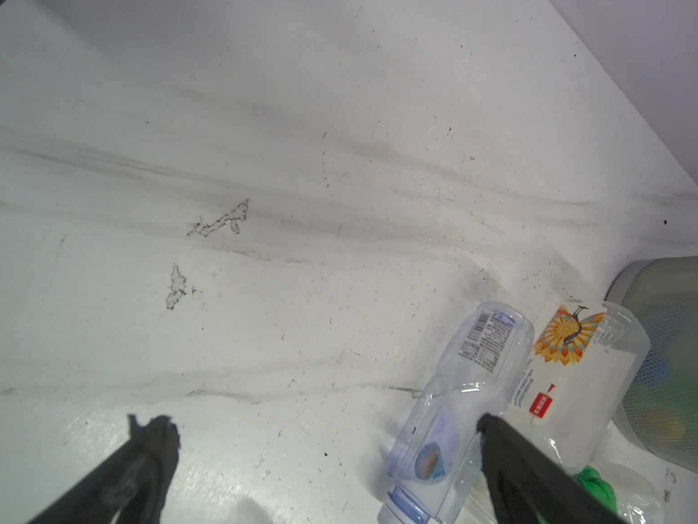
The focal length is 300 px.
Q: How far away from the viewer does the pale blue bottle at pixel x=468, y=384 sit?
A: 234 millimeters
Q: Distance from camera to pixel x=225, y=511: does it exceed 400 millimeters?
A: no
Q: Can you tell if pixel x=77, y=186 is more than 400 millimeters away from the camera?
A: no
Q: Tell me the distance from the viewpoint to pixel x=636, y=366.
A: 272 millimeters
